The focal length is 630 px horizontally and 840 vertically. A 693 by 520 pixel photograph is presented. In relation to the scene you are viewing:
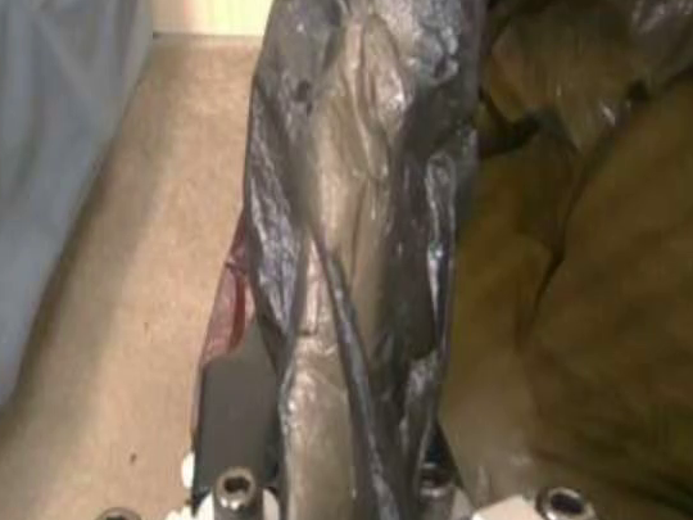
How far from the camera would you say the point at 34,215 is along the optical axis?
50.9 cm

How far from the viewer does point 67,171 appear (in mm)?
564

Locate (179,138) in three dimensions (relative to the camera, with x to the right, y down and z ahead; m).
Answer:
(-0.228, -0.123, 0.846)

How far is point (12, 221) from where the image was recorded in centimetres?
47.7

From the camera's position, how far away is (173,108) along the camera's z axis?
34.80 inches

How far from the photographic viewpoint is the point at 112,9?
67.6 cm

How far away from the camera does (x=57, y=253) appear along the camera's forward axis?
543 mm

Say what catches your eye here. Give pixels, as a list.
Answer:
- folded bag liner [362, 234]

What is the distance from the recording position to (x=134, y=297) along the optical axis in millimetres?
684

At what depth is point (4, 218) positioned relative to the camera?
0.465m

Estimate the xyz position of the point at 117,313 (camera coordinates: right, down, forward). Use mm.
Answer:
(-253, 45, 670)
